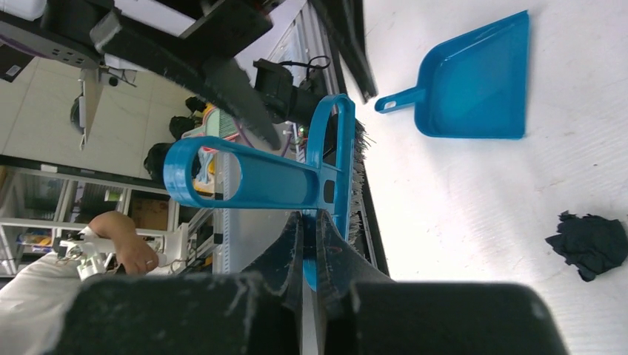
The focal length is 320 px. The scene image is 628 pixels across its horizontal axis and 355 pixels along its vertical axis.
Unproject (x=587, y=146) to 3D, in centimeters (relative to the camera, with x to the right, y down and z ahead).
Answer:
(22.6, -2.8, 25.7)

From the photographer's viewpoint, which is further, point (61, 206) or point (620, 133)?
point (61, 206)

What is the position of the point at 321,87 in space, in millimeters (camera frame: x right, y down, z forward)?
(17, -176, 606)

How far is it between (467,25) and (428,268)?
28.7 centimetres

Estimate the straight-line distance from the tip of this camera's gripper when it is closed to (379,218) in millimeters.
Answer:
293

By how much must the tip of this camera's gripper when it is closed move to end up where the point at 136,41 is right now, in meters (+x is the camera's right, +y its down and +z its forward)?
(-0.088, -0.088, 0.010)

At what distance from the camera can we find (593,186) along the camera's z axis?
0.817 ft

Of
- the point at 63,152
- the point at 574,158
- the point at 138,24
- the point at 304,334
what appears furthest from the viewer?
the point at 63,152

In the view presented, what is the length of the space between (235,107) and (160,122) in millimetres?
2936

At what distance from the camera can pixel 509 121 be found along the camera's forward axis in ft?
1.014

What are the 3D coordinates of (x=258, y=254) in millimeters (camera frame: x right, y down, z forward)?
(-117, 161, 687)

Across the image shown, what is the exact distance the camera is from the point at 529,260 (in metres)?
0.275

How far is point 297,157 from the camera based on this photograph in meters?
0.629

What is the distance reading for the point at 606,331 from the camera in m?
0.228

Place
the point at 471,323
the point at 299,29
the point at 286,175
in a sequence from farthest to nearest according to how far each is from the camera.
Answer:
the point at 299,29, the point at 286,175, the point at 471,323

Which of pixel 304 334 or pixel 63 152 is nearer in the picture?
pixel 304 334

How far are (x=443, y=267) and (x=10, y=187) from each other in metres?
3.106

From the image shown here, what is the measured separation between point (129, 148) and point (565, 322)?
303.0 centimetres

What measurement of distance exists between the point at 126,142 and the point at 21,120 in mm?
688

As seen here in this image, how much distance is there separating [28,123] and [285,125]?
8.805ft

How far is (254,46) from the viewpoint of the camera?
820 mm

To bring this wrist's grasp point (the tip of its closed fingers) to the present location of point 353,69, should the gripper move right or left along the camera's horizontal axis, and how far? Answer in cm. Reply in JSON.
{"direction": "right", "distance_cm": 2.5}

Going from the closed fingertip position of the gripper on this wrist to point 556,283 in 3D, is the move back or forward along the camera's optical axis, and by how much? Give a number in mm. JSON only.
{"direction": "forward", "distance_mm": 107}

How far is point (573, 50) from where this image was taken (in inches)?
10.92

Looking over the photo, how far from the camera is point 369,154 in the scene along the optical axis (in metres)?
0.464

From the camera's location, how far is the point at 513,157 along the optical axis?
0.302 meters
